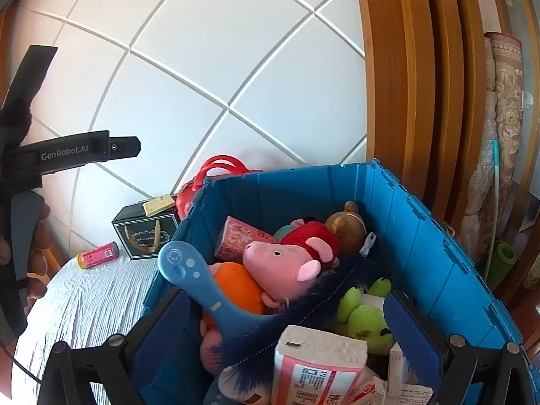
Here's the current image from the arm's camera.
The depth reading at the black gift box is 70 centimetres.
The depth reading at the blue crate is 32 centimetres.
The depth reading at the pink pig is 32 centimetres.
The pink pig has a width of 9 centimetres.
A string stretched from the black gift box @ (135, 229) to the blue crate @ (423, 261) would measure 83 centimetres.
